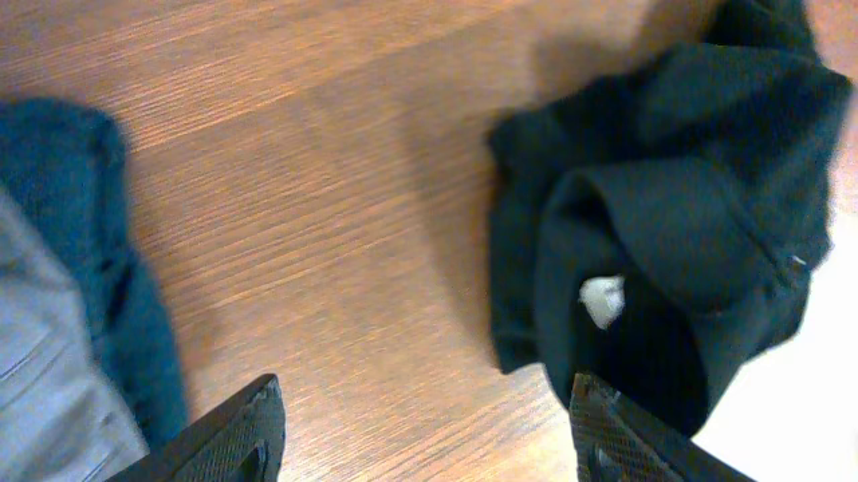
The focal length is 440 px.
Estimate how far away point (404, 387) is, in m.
0.293
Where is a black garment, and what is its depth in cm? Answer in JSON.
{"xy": [665, 168], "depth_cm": 22.9}
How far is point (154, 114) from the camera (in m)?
0.251
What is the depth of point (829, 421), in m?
0.354
